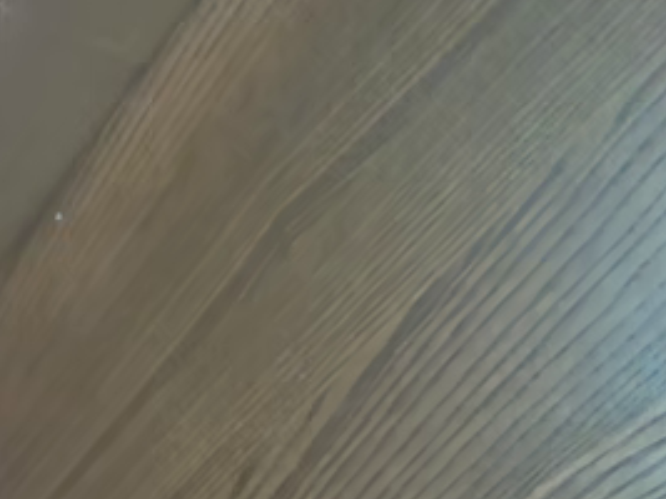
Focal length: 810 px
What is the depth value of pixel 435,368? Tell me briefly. Approximately 433 millimeters.
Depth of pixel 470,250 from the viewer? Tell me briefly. 426 millimeters or so.
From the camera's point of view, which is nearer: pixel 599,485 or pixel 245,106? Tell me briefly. Going with pixel 599,485.
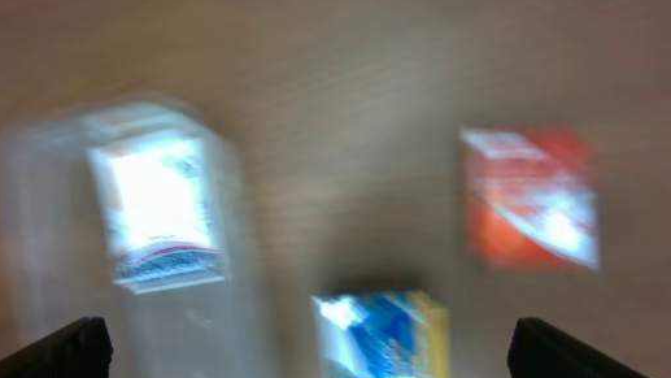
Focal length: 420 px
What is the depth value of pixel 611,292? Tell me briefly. Approximately 318 millimeters.
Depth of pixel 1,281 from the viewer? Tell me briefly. 365 millimeters or so.
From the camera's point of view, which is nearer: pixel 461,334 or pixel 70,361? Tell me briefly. Going with pixel 70,361.
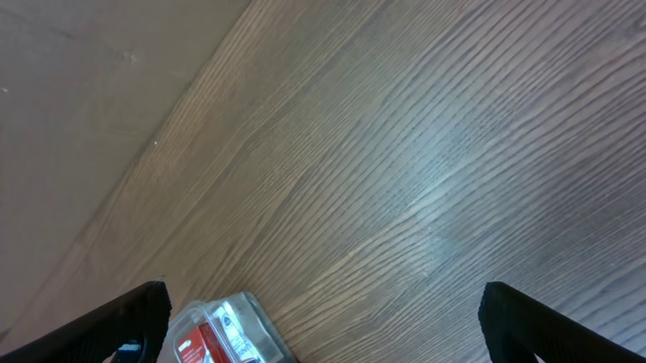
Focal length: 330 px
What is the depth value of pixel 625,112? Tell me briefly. Approximately 296 millimeters.
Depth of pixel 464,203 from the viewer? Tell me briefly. 355 millimeters or so.
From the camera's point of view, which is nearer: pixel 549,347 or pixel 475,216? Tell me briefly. Going with pixel 549,347.
